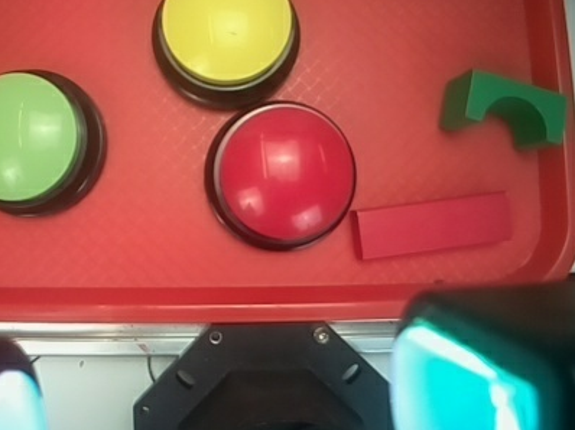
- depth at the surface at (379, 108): 29 centimetres
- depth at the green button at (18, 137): 23 centimetres
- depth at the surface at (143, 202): 27 centimetres
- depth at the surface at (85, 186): 26 centimetres
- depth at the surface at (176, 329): 27 centimetres
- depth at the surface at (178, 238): 27 centimetres
